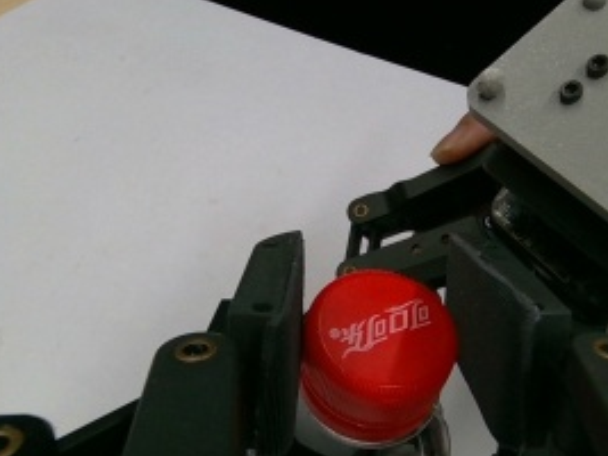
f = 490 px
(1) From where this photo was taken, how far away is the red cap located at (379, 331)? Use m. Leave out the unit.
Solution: 0.094
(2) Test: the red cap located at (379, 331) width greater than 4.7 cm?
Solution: No.
